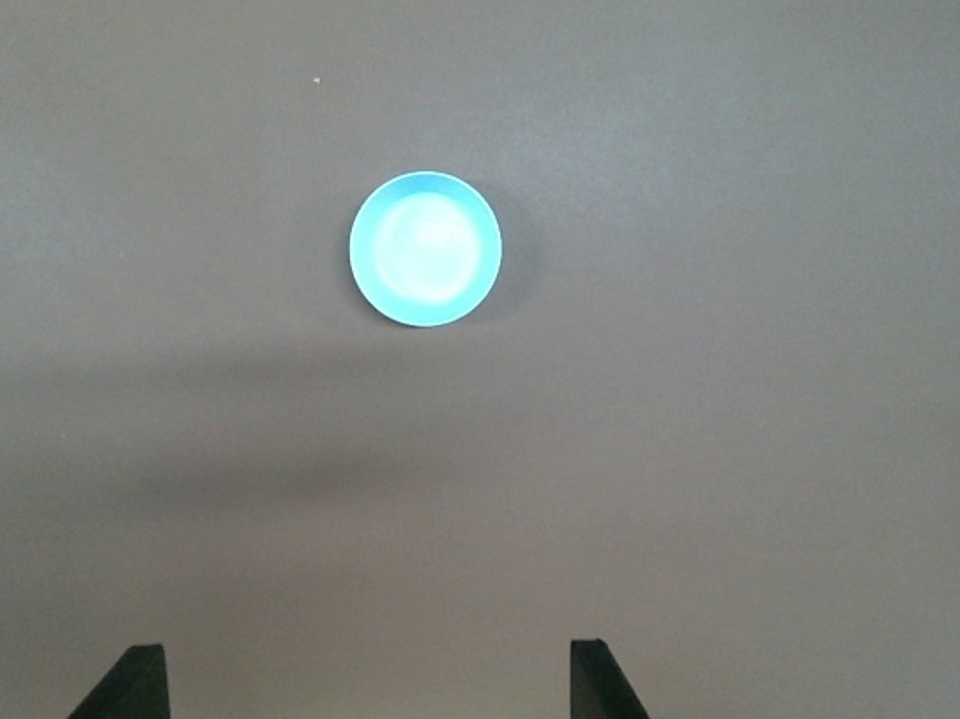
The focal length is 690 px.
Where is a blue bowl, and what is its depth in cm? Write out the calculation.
Position in the image: (423, 232)
Opposite edges: (426, 172), (426, 325)
Size in pixels = 325 - 172 = 153 px
Actual size ≈ 12.2 cm
Depth = focal length × actual size / size in pixels = 690 × 12.2 / 153 = 55.0 cm
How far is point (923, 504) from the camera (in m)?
0.609
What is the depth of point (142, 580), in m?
0.658
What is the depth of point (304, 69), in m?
0.555
